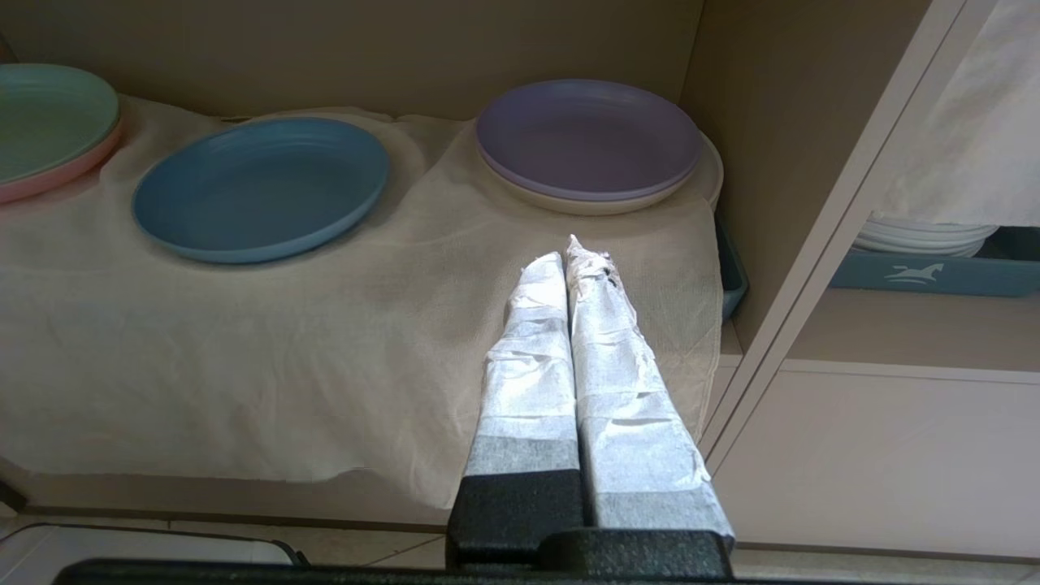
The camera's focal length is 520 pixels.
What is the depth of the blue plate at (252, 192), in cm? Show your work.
Physical size ~ 20.5 cm
Endpoints: (133, 213), (389, 170)
Apparent size = sqrt((389 - 133)**2 + (213 - 170)**2) = 260 px
Distance from the camera = focal length * physical size / apparent size = 520 * 20.5 / 260 = 41.0 cm
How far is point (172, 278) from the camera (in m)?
0.40
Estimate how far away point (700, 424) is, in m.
0.49
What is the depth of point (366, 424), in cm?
47.2
